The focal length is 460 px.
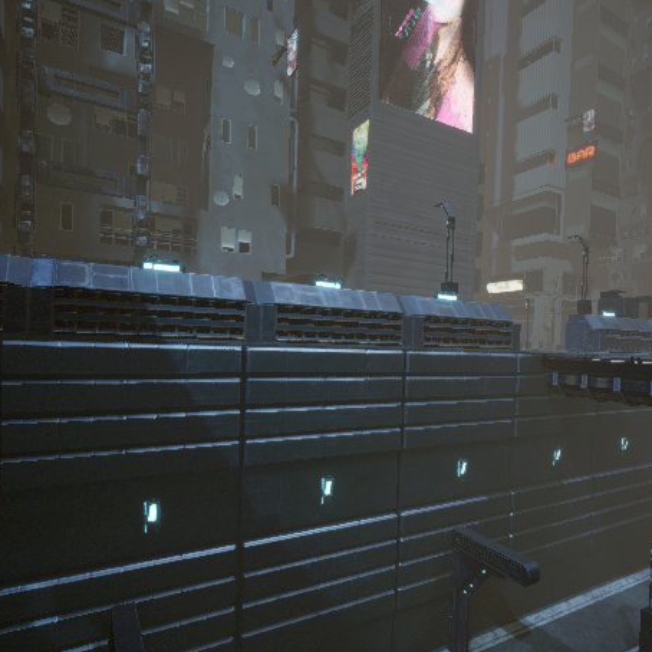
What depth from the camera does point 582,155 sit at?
4954cm

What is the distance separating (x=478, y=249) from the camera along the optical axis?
37.6 meters

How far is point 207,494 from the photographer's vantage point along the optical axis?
13.5 m

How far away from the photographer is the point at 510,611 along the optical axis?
63.4 ft

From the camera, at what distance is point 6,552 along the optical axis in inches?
443

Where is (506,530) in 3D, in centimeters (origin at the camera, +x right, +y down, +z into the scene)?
(782, 888, 1893)

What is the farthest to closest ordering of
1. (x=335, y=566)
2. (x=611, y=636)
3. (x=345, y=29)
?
(x=345, y=29)
(x=611, y=636)
(x=335, y=566)

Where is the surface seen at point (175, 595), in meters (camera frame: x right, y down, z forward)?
(-4.23, 7.67, 12.78)

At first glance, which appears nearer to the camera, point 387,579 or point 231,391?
point 231,391

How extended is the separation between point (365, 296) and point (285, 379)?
460cm

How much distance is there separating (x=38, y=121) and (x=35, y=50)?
9.33ft

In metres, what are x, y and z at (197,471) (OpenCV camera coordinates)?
(-3.67, 4.24, 13.19)

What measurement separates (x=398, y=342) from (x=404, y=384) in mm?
1563

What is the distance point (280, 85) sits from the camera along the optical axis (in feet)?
93.2

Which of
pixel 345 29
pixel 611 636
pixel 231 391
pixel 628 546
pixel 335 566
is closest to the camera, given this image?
pixel 231 391

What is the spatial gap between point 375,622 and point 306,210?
23.5m

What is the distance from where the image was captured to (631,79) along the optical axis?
199 ft

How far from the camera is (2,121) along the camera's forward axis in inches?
833

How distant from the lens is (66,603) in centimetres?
1159

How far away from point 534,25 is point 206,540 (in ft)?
205

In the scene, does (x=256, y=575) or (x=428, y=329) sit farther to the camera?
(x=428, y=329)

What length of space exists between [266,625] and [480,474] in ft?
32.9

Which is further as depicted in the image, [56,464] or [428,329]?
[428,329]
